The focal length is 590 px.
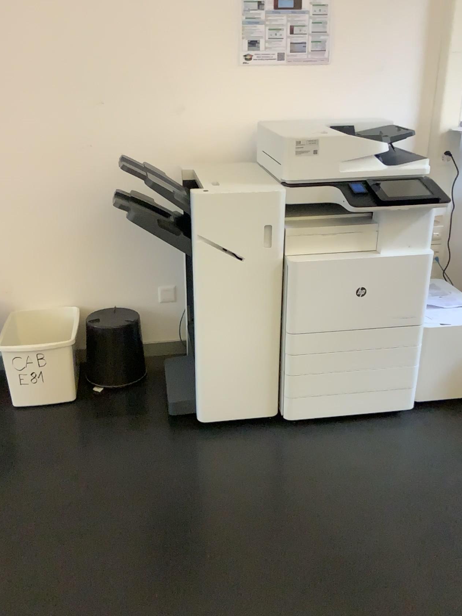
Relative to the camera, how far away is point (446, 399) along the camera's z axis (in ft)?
8.58

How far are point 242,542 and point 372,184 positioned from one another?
1.36 meters

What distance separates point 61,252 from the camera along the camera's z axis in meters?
2.79

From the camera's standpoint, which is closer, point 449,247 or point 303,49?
point 303,49

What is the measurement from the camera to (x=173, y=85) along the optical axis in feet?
8.48

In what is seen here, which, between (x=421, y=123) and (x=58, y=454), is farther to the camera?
(x=421, y=123)

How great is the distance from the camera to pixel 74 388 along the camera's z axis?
9.32 feet

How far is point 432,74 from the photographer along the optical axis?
2.77 m

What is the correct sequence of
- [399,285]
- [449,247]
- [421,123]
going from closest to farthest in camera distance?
[399,285]
[421,123]
[449,247]

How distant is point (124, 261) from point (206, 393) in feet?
2.80

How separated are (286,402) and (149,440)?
23.2 inches

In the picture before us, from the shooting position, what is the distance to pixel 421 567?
1816 mm

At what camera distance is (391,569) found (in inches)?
71.1

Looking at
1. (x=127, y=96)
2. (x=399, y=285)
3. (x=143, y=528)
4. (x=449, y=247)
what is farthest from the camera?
(x=449, y=247)

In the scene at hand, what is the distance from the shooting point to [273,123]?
7.82 ft

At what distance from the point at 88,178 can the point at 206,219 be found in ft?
2.75

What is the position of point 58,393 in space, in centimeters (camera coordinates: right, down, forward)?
(-78, 38, 265)

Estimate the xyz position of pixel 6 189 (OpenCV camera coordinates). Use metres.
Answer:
(-1.01, -0.53, 2.62)

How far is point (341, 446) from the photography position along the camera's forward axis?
7.79ft

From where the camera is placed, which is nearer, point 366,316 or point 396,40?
point 366,316

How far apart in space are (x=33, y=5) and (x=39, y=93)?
0.34 metres

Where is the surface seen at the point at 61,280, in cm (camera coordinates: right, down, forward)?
(-82, -13, 284)

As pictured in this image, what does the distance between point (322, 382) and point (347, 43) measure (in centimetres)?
154
